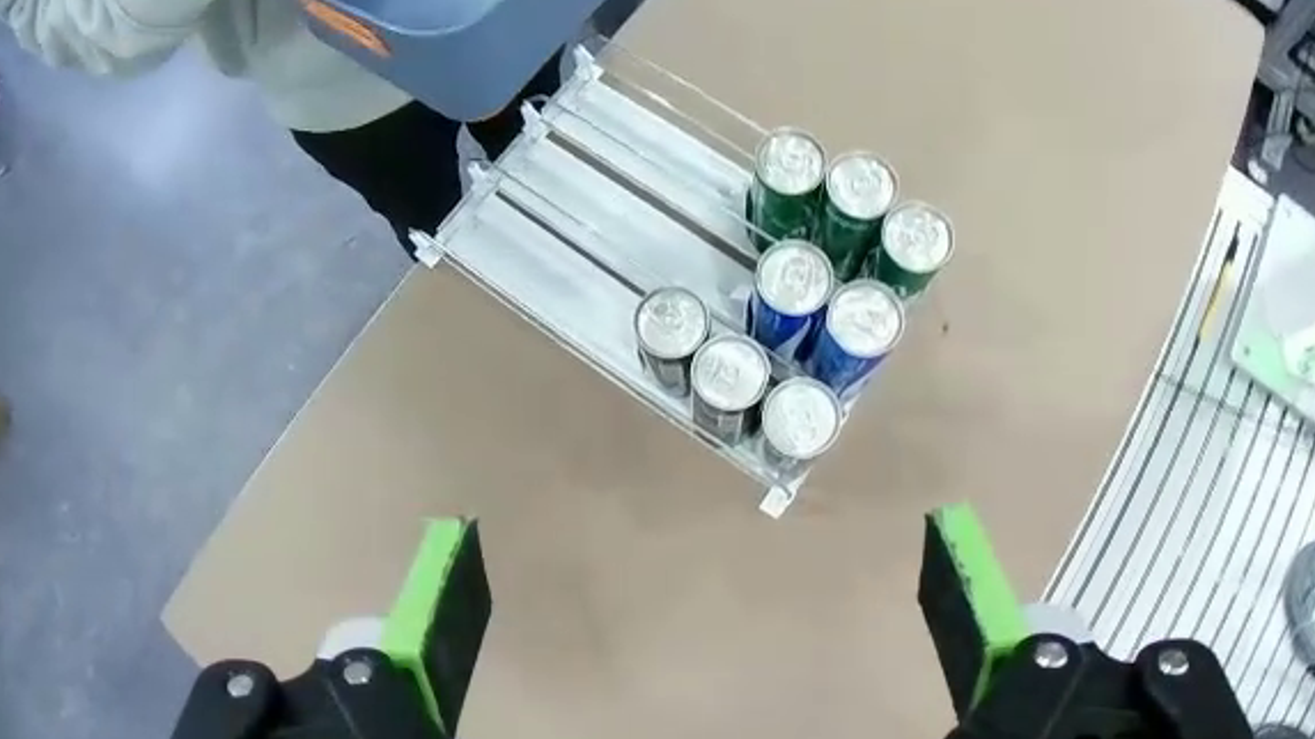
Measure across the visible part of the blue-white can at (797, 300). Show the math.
Physical span ~ 5.0 cm
Edge pixels: (753, 288), (825, 309)
Span in the image = sqrt((825 - 753)**2 + (309 - 288)**2) = 75 px
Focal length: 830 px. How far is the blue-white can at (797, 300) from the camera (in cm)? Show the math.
Depth = focal length * physical span / span in the image = 830 * 5.0 / 75 = 55.3 cm
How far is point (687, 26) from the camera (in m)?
0.787
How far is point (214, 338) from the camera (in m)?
1.573
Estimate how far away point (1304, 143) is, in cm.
177.7
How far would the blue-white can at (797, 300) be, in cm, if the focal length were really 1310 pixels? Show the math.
Depth = focal length * physical span / span in the image = 1310 * 5.0 / 75 = 87.3 cm
